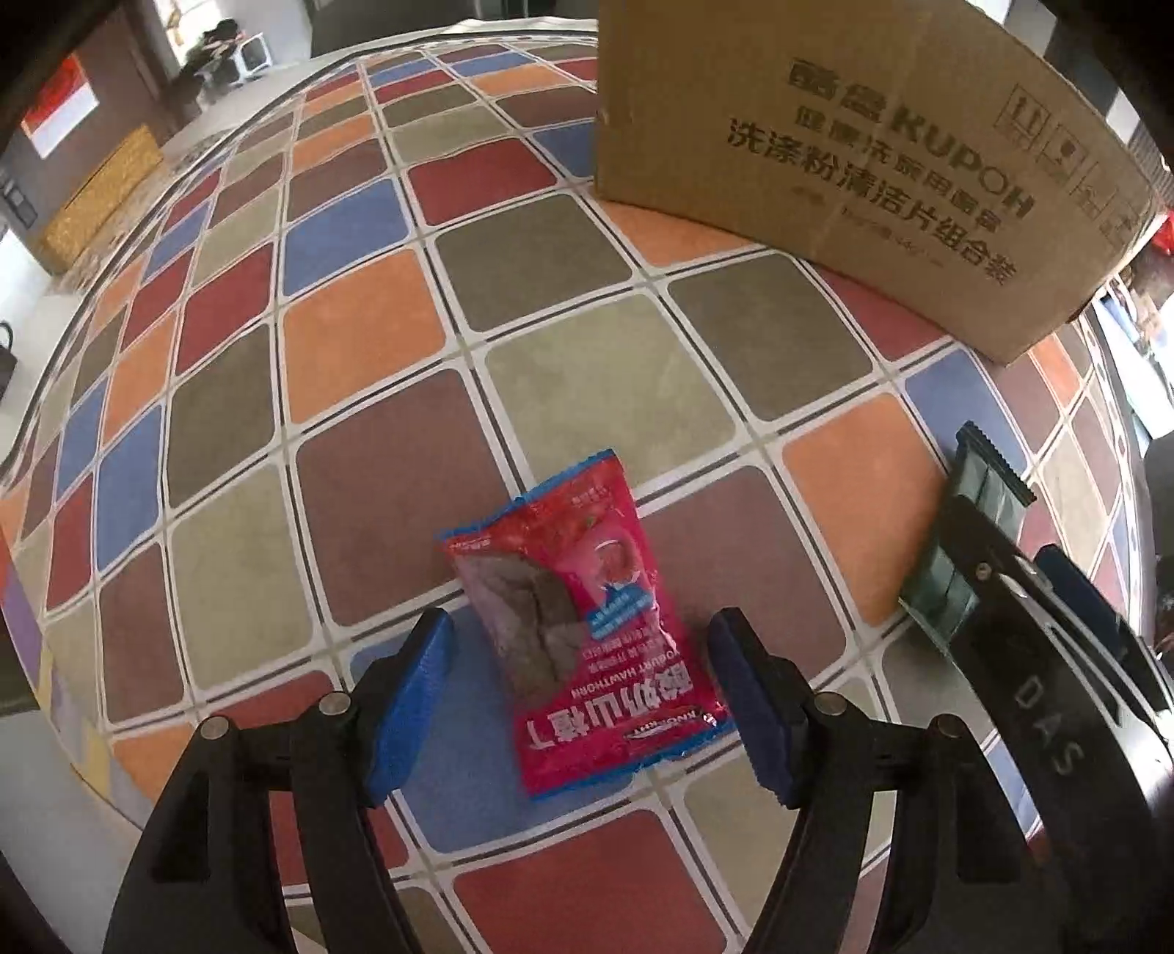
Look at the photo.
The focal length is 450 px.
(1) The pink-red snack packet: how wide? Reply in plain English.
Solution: I'd put it at 4.4 centimeters.
